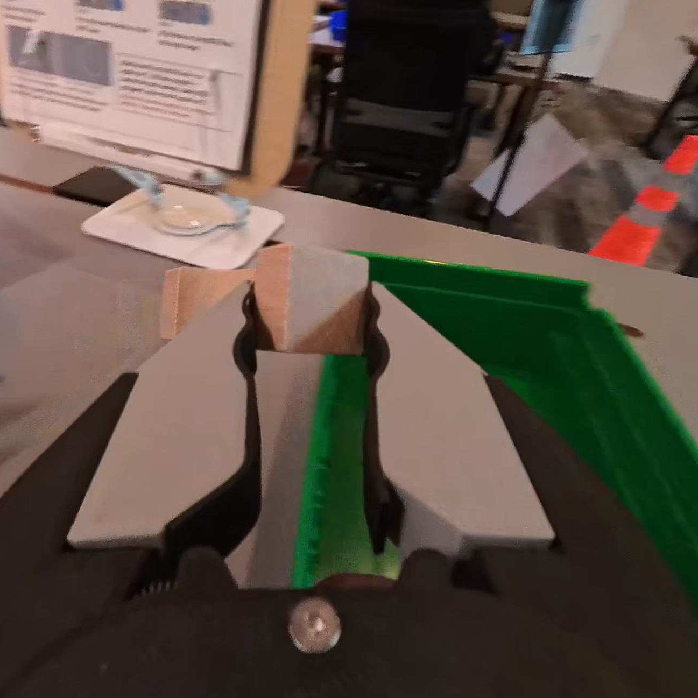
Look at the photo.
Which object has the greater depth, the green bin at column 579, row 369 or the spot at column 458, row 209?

the spot at column 458, row 209

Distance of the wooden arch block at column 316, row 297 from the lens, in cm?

12.1 cm

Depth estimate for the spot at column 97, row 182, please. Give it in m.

0.612 m

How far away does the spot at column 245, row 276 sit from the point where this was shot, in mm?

144 mm

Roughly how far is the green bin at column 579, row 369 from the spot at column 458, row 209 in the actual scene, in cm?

228.7 cm

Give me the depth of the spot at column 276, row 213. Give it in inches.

23.7 in

